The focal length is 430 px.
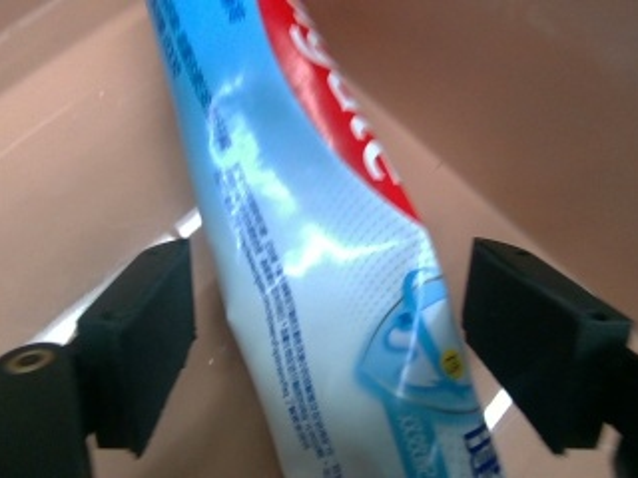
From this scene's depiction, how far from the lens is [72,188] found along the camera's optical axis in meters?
0.123

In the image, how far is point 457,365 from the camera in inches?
3.32

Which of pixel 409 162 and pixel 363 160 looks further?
pixel 409 162

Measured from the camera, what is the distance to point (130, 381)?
2.50 inches

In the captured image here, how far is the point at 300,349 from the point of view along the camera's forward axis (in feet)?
0.300

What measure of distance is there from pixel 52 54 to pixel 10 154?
0.036m

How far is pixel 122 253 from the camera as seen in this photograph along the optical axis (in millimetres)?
120

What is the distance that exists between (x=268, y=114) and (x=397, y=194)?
0.034 metres

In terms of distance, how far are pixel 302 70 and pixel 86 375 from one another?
0.076 meters

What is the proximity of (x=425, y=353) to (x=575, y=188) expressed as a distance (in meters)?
0.059

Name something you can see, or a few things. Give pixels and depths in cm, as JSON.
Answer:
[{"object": "tube", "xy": [318, 247], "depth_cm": 9.6}]

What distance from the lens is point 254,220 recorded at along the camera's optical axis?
3.92 inches

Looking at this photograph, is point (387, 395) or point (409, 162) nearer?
point (387, 395)

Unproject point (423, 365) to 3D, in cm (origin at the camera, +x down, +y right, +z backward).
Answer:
(2.4, 2.0, -8.3)

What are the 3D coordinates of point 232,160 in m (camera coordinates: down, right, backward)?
(-0.019, -0.021, -0.101)

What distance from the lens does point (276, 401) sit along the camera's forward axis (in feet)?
0.301

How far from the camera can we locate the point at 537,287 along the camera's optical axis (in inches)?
3.04

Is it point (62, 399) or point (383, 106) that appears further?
point (383, 106)
